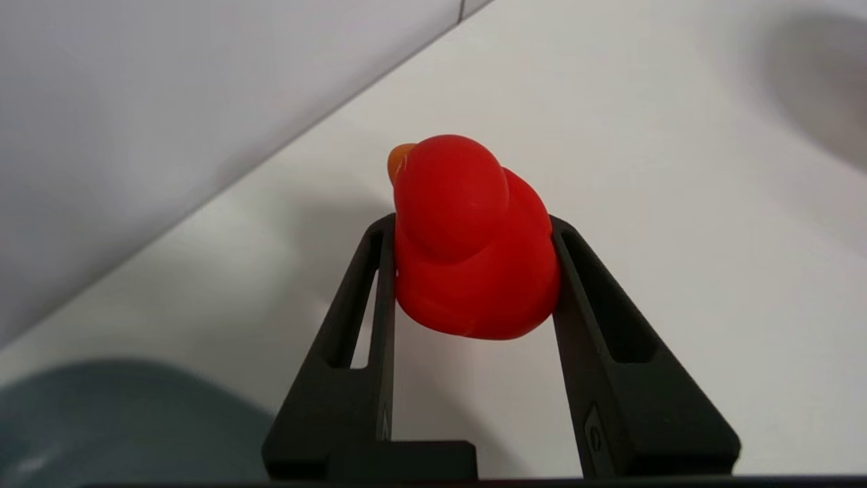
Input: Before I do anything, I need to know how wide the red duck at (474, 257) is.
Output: 3.8 centimeters
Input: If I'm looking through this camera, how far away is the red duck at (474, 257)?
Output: 9.8 centimeters
